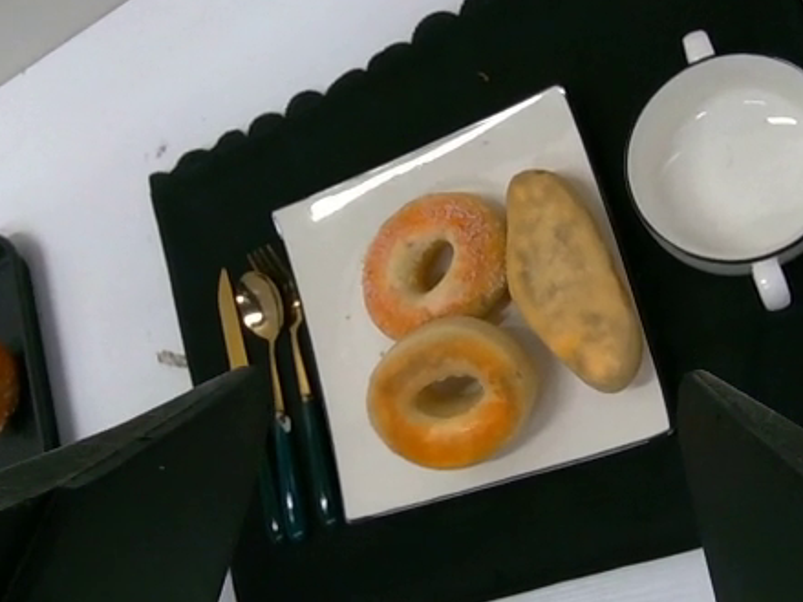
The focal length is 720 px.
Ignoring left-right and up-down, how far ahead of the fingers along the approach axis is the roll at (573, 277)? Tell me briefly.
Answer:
I'd say 16.7 cm.
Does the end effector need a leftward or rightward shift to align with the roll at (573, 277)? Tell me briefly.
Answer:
Right, as far as I can tell.
